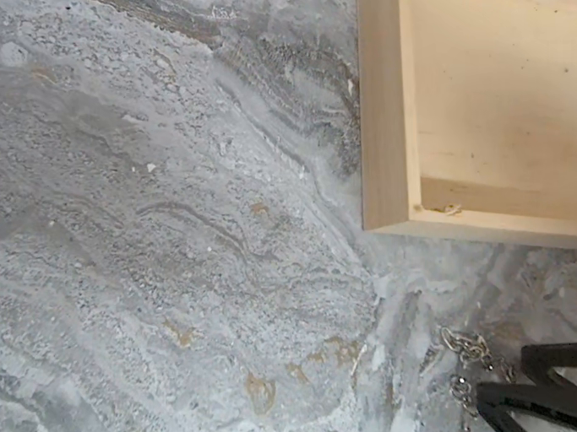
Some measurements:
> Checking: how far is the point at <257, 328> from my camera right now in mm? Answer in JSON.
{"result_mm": 248}
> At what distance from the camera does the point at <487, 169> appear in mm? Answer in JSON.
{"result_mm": 311}
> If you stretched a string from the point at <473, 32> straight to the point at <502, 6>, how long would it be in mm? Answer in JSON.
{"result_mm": 30}
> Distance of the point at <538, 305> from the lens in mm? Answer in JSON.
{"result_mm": 314}
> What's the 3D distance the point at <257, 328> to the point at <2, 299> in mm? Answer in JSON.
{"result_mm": 102}
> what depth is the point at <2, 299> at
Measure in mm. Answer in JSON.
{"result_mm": 209}
